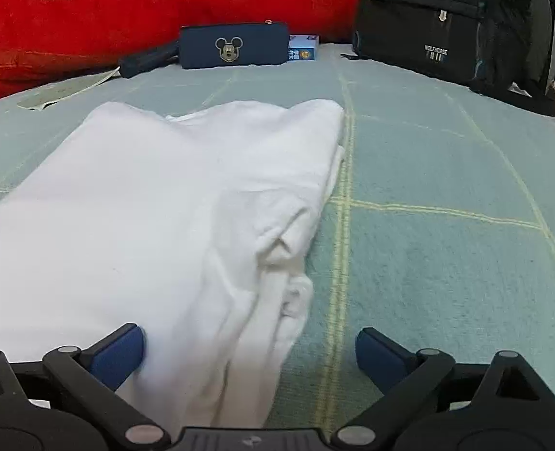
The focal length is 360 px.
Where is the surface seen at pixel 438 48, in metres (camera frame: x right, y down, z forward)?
(0.284, -0.309, 0.530)

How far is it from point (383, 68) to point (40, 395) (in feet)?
2.094

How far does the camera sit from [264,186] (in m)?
0.193

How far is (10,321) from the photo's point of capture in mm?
121

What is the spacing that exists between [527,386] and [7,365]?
0.128 m

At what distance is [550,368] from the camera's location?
13.2 centimetres

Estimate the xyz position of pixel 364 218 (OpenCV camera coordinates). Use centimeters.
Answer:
(5.3, -0.4, 21.6)

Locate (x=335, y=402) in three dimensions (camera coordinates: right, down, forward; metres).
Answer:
(0.024, 0.070, 0.130)

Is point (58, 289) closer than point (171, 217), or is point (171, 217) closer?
point (58, 289)

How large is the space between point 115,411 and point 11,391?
25 millimetres

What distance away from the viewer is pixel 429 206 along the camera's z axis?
9.02 inches

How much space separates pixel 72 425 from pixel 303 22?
817mm

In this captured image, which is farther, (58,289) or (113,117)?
(113,117)

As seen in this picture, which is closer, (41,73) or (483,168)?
(483,168)

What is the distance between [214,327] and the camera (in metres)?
0.115

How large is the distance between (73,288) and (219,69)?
0.513 m

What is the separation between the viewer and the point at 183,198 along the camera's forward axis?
0.184 metres

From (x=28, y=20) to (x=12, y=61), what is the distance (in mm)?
207

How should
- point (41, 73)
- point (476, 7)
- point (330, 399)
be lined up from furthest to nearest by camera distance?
point (41, 73)
point (476, 7)
point (330, 399)

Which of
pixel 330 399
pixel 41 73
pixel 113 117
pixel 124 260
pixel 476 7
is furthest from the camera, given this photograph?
pixel 41 73

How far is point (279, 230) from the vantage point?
149 mm

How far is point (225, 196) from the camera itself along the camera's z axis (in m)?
0.177

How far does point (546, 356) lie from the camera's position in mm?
137
